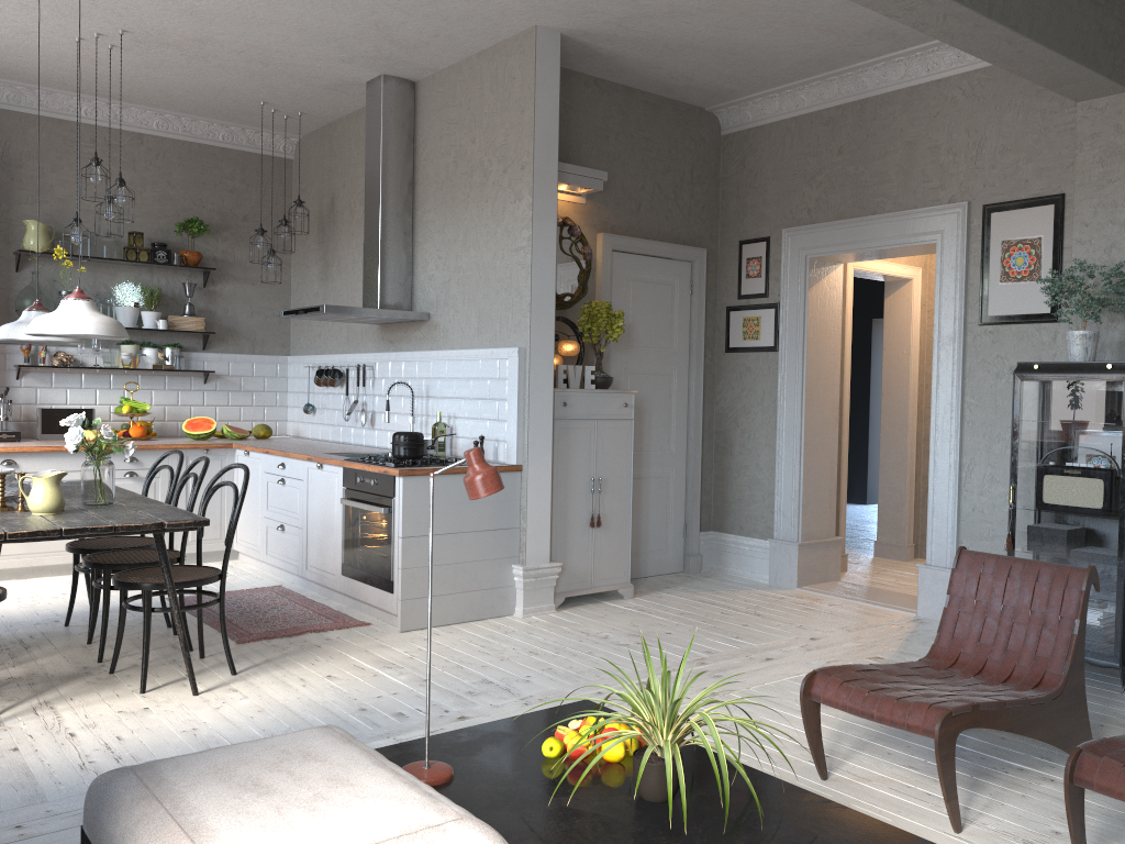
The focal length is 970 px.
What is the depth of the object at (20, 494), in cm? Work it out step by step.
Opposite edges: (20, 472), (22, 511)
Real size ~ 16.1 cm
Size in the image = sqrt((22 - 20)**2 + (511 - 472)**2) = 39 px
Depth = focal length * real size / size in the image = 970 * 16.1 / 39 = 400.4 cm
